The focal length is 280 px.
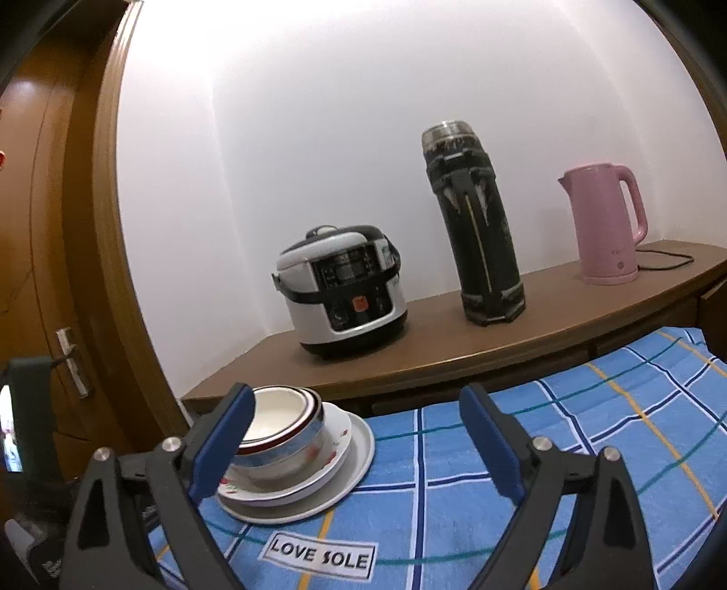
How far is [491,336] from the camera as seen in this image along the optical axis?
36.0cm

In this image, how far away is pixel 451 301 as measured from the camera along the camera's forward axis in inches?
23.77

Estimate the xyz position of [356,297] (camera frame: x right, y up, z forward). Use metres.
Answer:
(0.002, 0.020, 0.422)

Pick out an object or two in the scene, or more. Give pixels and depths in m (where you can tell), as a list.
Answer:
- wooden door (27, 91)
- white wall (364, 114): 0.628 m

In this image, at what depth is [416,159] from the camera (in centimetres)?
63.5

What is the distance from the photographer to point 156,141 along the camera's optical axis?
0.456 meters

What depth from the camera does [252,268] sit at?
79.6 centimetres

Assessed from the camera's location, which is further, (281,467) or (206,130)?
(206,130)

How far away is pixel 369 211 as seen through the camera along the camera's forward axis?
693 millimetres

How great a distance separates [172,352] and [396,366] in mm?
433

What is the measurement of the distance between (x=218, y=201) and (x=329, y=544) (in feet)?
2.717

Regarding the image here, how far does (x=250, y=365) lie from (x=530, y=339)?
20.65 inches

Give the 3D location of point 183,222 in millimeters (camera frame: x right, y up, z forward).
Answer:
(-412, 214, 555)

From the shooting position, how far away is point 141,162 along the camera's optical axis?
0.420m

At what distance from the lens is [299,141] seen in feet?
2.230

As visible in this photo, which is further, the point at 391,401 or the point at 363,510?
the point at 391,401

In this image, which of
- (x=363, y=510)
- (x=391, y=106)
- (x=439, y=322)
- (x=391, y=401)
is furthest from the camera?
(x=391, y=106)

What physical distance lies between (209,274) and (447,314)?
1.845 ft
